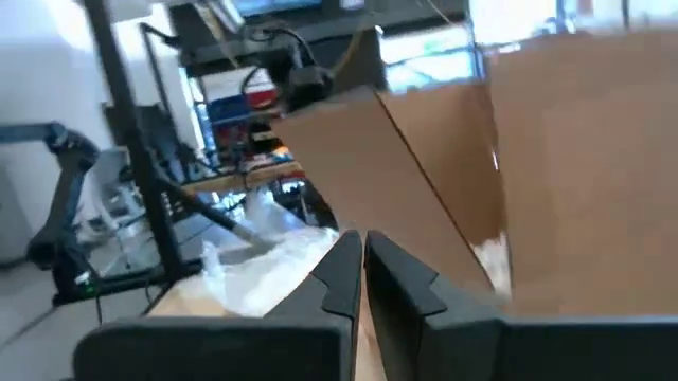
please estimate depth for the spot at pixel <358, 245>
9.3 centimetres
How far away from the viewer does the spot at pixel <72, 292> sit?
96.4 centimetres
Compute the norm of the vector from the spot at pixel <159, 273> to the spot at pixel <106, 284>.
14.9 centimetres
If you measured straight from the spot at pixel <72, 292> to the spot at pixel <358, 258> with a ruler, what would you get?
119.5 centimetres
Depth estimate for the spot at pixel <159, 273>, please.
104.0 centimetres
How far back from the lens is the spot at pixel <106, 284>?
101.0 centimetres
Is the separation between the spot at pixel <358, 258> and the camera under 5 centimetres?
No
